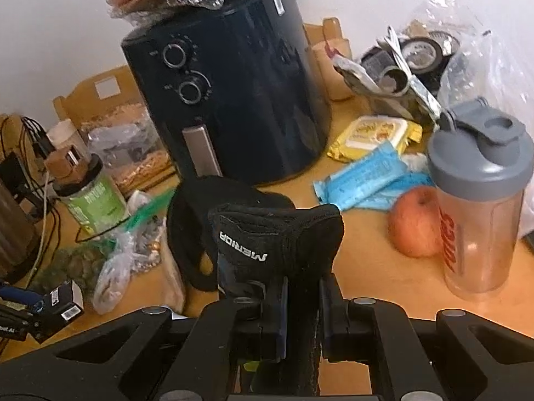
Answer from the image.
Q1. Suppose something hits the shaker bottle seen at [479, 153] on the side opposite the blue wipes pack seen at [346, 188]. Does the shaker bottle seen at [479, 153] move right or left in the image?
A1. left

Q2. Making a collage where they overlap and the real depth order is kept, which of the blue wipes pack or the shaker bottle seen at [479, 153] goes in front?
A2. the shaker bottle

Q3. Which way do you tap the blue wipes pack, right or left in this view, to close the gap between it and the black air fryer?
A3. left

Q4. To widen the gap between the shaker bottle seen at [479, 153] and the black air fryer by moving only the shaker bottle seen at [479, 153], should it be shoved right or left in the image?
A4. right

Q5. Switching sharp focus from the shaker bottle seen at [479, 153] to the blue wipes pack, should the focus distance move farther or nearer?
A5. farther

